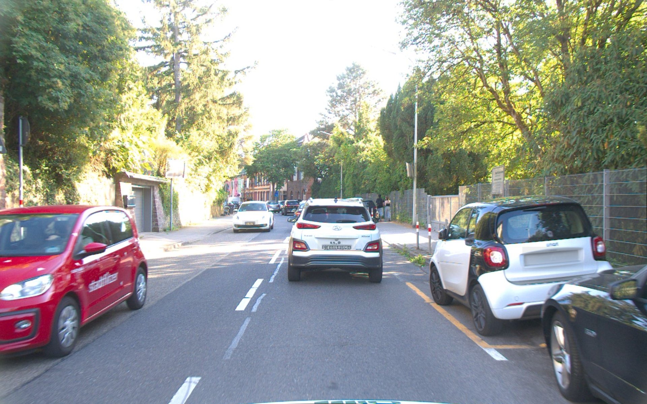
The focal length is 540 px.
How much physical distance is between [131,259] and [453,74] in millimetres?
15143

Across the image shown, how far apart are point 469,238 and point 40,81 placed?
928 cm

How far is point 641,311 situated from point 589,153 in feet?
28.5

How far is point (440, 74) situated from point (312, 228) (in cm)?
1070

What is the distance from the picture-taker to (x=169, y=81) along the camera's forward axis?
3827 centimetres

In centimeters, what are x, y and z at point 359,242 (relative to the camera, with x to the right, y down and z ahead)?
(54, 74, 969)

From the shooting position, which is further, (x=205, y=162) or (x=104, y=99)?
(x=205, y=162)

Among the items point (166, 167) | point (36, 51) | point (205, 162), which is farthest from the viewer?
point (205, 162)

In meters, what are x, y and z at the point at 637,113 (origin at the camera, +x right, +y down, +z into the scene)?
(5.50, -1.44, 9.69)

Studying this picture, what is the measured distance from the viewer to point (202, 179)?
35.6m

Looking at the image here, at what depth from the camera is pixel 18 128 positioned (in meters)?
13.3

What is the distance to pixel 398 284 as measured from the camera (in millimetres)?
10367

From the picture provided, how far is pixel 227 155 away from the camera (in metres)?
36.6

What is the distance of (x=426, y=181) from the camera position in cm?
3038

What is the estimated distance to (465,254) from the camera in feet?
23.1

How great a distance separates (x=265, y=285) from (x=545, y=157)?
8140mm

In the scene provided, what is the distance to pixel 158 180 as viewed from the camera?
24061mm

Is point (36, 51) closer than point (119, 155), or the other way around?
point (36, 51)

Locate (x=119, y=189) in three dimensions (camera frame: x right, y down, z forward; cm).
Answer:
(-768, -34, 1997)

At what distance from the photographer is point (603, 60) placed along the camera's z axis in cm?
1175

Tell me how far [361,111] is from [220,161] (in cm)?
2078

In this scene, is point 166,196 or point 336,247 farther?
point 166,196

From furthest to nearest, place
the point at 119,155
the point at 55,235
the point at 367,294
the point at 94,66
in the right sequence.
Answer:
the point at 119,155, the point at 94,66, the point at 367,294, the point at 55,235
